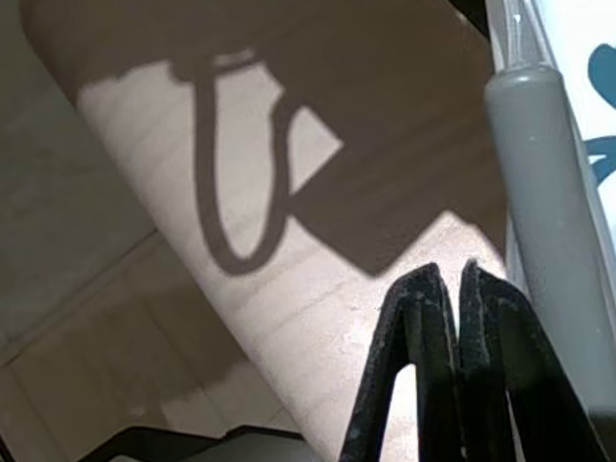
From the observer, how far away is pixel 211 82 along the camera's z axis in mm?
350

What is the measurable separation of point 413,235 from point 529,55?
0.172 metres

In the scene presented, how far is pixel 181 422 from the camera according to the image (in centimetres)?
121.4

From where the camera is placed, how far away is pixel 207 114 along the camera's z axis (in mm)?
346

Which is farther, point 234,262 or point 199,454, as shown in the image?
point 199,454

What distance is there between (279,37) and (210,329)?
94.2cm

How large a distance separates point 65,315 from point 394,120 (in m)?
1.126

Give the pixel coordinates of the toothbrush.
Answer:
(562, 240)

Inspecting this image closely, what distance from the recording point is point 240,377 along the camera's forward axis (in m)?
1.208

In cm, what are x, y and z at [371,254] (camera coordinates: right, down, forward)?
(2.3, 0.9, 30.6)

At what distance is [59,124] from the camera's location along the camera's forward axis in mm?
1511

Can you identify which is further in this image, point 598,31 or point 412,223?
point 412,223

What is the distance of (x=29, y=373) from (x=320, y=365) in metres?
1.137

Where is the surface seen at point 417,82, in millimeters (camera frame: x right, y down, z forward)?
(41, -55, 324)

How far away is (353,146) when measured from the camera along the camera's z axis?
1.058 ft

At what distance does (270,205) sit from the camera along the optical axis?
0.325 m

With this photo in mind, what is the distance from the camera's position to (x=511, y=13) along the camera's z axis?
13.5cm
